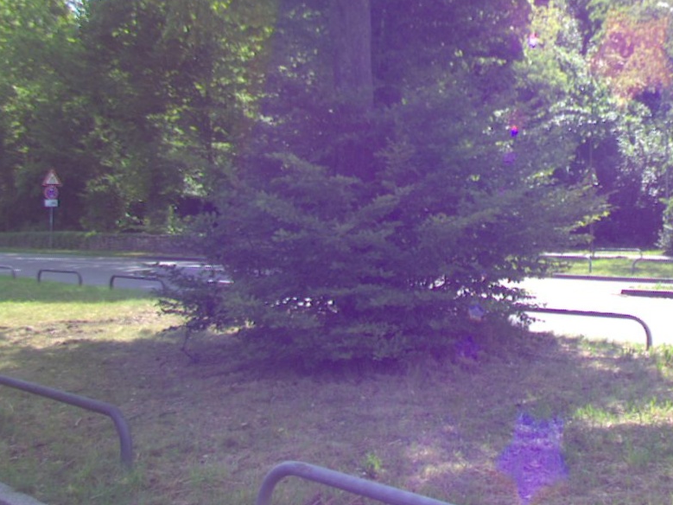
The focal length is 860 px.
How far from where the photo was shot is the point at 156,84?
3413 centimetres

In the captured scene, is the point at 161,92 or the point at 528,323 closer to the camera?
the point at 528,323

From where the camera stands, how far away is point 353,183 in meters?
7.02

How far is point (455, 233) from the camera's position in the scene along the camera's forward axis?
665 cm

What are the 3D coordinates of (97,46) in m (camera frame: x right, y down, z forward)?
(-8.92, -7.67, 34.67)

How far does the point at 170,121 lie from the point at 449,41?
29.3 m

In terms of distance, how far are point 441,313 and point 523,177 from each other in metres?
1.69

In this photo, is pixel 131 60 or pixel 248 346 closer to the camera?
pixel 248 346

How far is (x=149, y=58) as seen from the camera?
1275 inches

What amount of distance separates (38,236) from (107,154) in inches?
214

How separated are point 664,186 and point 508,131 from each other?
103ft

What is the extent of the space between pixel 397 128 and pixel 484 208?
126cm

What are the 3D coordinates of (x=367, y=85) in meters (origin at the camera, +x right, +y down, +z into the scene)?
(0.29, -1.43, 7.59)

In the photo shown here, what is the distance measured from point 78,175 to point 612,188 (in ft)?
158

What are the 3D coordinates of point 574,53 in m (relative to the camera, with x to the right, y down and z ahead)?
(9.15, -7.45, 31.88)

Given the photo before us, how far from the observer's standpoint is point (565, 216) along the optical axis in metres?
7.80

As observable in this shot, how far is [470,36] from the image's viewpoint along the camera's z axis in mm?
9397

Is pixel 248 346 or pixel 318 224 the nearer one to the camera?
pixel 318 224

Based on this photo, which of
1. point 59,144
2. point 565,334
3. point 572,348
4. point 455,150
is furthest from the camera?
point 59,144

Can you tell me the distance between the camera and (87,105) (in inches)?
1596

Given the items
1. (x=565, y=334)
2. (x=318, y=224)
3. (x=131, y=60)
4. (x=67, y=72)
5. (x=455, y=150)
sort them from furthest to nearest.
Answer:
(x=67, y=72) > (x=131, y=60) > (x=565, y=334) > (x=455, y=150) > (x=318, y=224)

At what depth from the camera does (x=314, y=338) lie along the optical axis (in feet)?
22.4

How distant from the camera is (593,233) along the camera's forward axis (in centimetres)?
794
